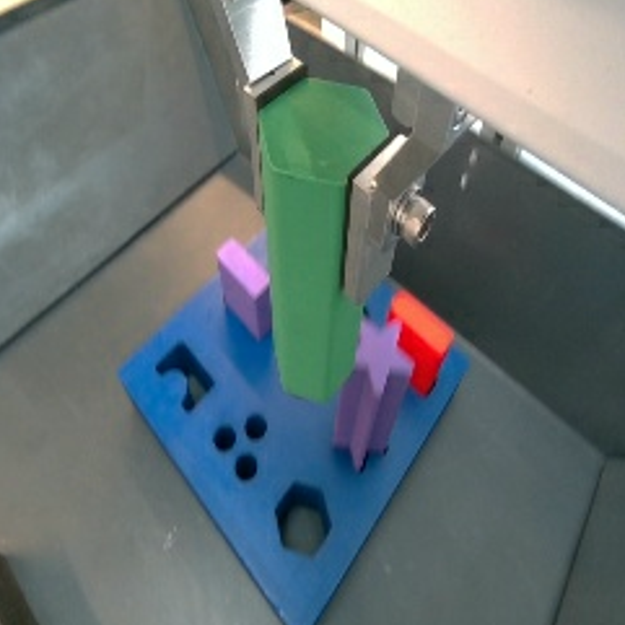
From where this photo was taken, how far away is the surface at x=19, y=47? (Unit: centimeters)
It's roughly 43 centimeters from the lens.
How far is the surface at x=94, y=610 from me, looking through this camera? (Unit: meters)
The depth is 0.32 meters.
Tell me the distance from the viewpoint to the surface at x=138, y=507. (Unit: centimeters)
Roughly 36 centimeters.
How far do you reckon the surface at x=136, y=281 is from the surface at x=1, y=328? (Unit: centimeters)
Roughly 14 centimeters.
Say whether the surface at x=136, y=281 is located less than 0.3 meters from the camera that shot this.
no
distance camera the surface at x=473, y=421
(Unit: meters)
About 0.40 meters.
